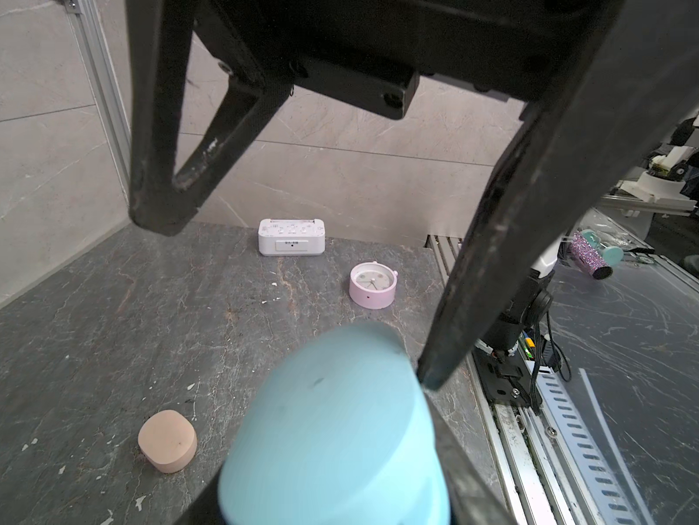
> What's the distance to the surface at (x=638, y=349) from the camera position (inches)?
about 19.2 in
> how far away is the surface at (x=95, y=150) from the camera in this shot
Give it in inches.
about 24.2 in
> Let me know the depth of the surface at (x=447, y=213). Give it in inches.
about 28.4 in
